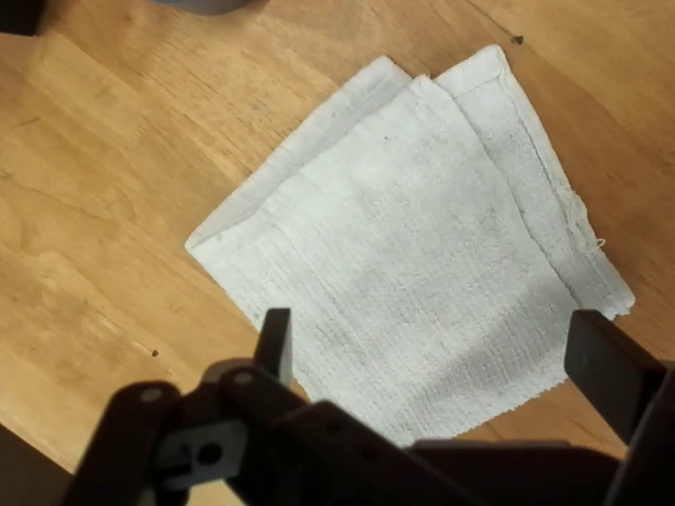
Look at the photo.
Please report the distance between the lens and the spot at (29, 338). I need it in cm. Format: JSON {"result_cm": 39.6}
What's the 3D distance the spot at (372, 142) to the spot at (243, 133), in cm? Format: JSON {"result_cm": 8.5}
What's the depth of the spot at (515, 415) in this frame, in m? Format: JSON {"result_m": 0.337}
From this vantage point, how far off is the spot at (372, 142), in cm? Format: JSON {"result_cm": 28.1}
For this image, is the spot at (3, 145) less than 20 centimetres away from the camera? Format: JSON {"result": false}
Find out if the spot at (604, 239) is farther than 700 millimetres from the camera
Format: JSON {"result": false}
